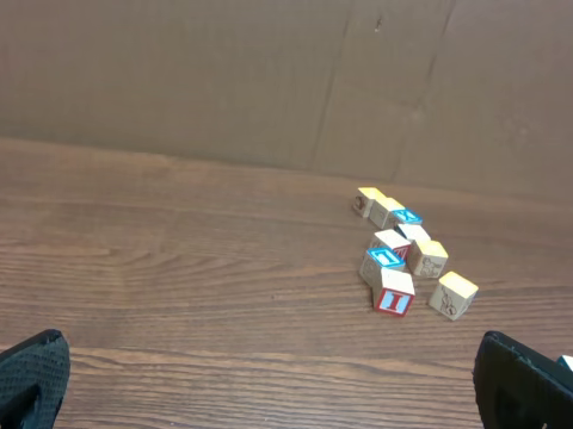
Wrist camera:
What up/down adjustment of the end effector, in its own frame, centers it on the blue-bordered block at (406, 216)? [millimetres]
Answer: Down by 142 millimeters.
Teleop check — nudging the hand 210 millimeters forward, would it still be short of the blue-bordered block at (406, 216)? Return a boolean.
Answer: True
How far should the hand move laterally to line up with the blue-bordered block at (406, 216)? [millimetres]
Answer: Right by 175 millimeters.
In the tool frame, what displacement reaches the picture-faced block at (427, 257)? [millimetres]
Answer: Right by 174 millimeters, down by 152 millimeters, forward by 283 millimeters.
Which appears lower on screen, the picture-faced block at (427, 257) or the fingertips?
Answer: The fingertips.
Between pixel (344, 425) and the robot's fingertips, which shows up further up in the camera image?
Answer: The robot's fingertips.
